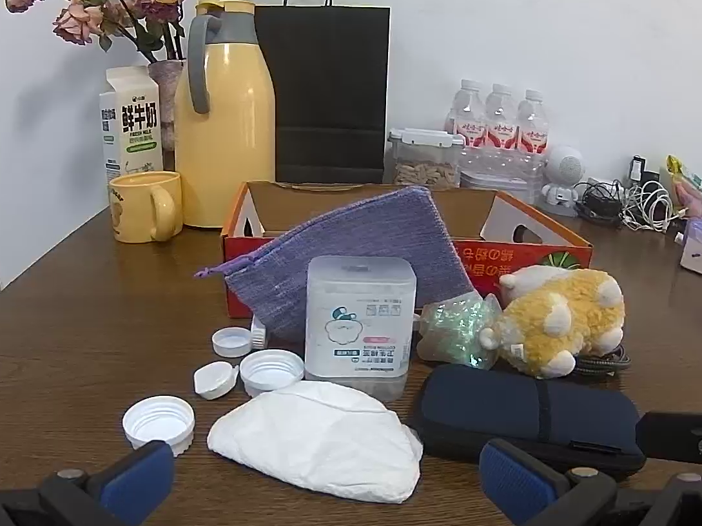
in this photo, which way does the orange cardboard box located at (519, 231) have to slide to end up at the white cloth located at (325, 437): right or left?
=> left
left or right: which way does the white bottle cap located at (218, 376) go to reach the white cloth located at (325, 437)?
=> right
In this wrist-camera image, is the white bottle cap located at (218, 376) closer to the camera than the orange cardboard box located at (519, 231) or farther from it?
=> closer
